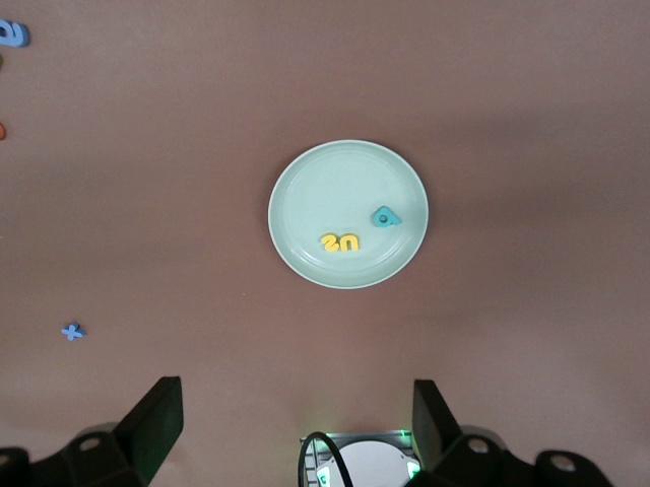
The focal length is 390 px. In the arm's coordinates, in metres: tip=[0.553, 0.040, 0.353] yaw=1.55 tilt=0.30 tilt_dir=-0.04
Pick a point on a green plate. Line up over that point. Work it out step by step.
Green plate: at (330, 192)
Where the gripper would land: (317, 178)
Error right in the picture ~ 0.016 m
Error up in the picture ~ -0.018 m
Picture right, in the arm's axes = (cos(yaw), sin(yaw)) = (cos(1.55), sin(1.55)) = (0.021, 1.000)
Picture up, in the arm's axes = (-sin(yaw), cos(yaw)) = (-1.000, 0.021)
Move = error right * picture right + error up * picture up = 0.016 * (0.021, 1.000) + (-0.018) * (-1.000, 0.021) = (0.018, 0.016) m
Goal = tip + move = (0.553, 0.040) + (0.018, 0.016) = (0.571, 0.056) m
Distance to move = sqrt(0.018**2 + 0.016**2) = 0.024 m
Lined up to begin with (within 0.02 m)? 0.024 >= 0.02, so no
